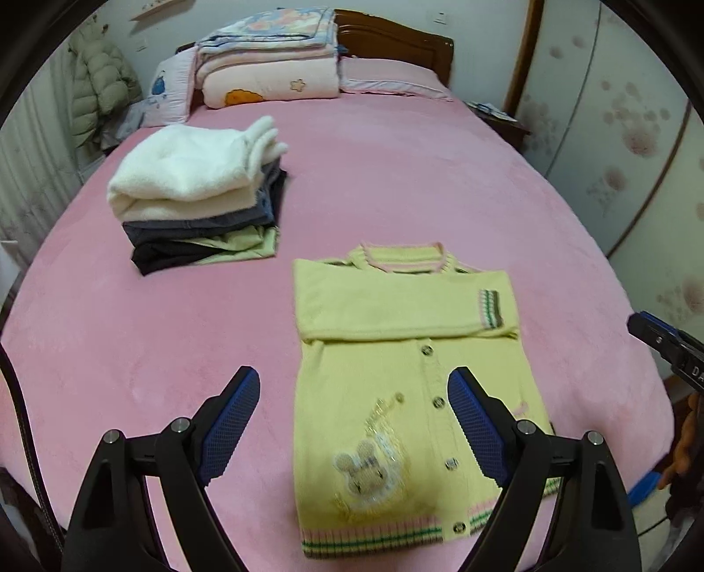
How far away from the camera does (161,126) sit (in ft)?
2.704

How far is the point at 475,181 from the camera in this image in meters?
0.598

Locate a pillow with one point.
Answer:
(387, 75)

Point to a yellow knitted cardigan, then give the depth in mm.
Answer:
[396,379], 295 mm

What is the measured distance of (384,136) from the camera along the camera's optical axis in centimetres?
72.4

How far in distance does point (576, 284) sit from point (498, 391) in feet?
1.107

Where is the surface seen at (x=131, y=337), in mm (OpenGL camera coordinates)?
(-321, -58, -298)

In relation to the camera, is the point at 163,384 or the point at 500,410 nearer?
the point at 500,410

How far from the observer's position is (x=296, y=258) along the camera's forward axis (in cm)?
40.9

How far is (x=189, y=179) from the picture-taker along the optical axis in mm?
298

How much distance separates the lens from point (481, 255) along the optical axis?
1.437 ft

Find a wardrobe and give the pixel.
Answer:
[616, 132]

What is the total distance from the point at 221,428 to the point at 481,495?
0.915 ft

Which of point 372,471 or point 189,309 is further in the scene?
point 189,309

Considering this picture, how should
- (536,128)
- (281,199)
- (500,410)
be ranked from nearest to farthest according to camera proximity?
(500,410) < (281,199) < (536,128)

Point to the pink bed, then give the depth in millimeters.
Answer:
[396,185], 548 millimeters

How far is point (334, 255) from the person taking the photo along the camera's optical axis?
0.416m

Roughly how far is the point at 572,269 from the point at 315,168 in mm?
623

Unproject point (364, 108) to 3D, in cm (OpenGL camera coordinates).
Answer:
(5.8, 77.2, -90.7)

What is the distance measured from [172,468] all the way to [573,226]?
873mm

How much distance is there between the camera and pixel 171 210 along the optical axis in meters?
0.314
